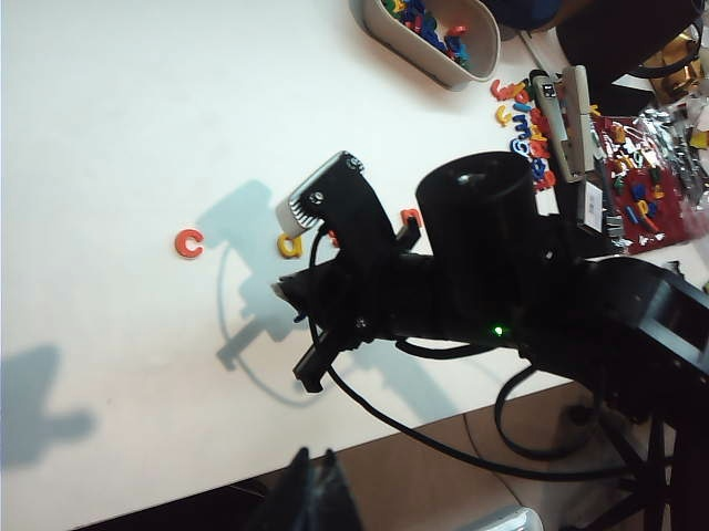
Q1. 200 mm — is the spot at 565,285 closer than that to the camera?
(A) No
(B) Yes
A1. A

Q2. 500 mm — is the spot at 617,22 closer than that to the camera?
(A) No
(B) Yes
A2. A

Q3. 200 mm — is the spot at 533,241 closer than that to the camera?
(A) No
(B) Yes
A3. A

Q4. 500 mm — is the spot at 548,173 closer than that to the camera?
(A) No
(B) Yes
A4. A

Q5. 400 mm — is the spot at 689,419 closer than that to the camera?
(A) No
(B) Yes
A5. B

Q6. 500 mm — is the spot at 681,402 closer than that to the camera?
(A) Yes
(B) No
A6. A

